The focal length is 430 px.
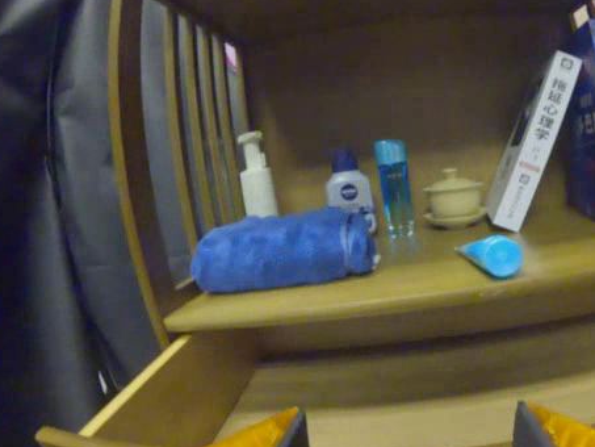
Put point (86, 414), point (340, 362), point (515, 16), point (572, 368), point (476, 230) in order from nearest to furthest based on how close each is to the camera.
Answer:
point (572, 368), point (340, 362), point (476, 230), point (515, 16), point (86, 414)

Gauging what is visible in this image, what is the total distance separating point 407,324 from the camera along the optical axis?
437 mm

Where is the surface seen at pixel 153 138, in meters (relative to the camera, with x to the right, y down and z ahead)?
(-0.270, -0.175, 0.745)

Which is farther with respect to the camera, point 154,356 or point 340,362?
point 154,356

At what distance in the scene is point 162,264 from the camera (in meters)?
0.365

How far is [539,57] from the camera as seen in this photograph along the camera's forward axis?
0.560 metres

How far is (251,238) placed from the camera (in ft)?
1.291

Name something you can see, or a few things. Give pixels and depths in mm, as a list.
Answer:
- rolled blue terry towel (280, 250): 379 mm
- small blue-and-white bottle (350, 188): 578 mm
- squat beige ceramic lidded cup (455, 196): 516 mm
- white plastic pump bottle (255, 176): 577 mm
- small blue plastic tube (494, 257): 292 mm

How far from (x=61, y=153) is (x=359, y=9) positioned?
57.3 cm

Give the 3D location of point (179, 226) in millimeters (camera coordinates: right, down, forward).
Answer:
(-214, 4, 756)

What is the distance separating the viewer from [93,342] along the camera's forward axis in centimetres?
69.8

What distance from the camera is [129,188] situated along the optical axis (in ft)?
1.100

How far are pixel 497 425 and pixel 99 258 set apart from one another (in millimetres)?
681

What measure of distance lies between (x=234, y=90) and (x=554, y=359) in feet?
1.950

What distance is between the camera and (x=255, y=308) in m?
0.349

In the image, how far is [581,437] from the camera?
0.089m

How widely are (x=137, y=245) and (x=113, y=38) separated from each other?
0.205 meters

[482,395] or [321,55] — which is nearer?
[482,395]
